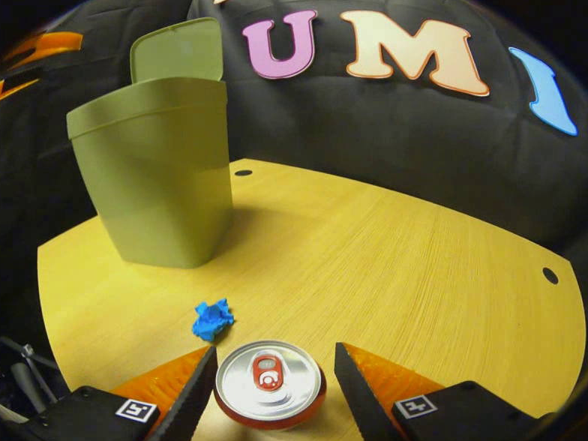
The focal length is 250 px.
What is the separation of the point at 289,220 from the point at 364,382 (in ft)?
1.242

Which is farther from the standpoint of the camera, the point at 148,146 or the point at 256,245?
the point at 256,245

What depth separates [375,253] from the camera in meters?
0.365

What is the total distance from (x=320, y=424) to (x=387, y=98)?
2.316 ft

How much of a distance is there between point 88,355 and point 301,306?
27.0 cm

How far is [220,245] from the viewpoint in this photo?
14.65 inches

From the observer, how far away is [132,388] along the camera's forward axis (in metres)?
0.066

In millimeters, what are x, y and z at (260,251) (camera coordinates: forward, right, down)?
(360, -49, 51)

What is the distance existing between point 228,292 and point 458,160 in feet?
1.974

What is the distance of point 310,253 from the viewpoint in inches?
14.15

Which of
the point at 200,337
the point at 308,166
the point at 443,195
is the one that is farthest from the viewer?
the point at 308,166

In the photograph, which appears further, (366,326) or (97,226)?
(97,226)

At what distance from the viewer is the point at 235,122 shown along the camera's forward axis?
0.789 meters

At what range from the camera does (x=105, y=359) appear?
167 millimetres

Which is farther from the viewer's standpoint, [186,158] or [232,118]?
[232,118]

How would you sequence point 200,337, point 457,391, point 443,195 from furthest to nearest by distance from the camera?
point 443,195 → point 200,337 → point 457,391

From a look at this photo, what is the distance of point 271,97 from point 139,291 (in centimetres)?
71.4

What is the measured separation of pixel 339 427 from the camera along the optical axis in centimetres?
13.0

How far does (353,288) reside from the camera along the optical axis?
0.292m

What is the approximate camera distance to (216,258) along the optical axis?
1.125 ft

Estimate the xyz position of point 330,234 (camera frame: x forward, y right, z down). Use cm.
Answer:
(41.1, 6.1, 2.4)

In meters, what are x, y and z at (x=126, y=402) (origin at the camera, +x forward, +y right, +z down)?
(0.050, -0.062, 0.074)

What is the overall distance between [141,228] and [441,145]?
0.645m
